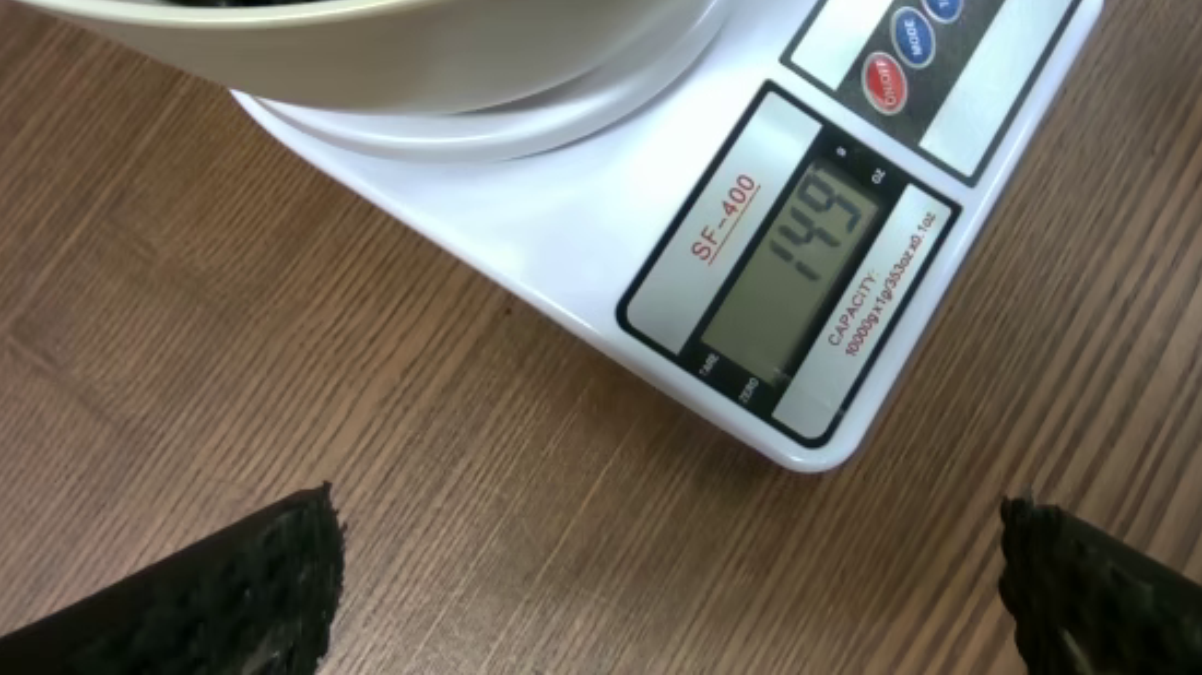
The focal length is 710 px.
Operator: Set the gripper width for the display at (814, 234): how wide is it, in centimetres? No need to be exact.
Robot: Approximately 2 cm
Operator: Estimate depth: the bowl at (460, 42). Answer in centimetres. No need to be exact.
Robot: Approximately 10 cm
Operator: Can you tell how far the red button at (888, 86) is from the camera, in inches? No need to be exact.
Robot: Approximately 7 in
